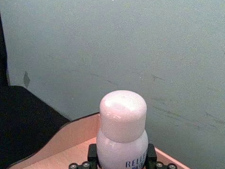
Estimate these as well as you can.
Is it more than 0.2 m from the camera to the bottle located at (123, 134)? Answer yes or no.
no

Estimate depth: the spot at (104, 86). [m]
It's 0.467 m away.

i need the depth for the spot at (24, 152)
[m]
It's 0.443 m away.

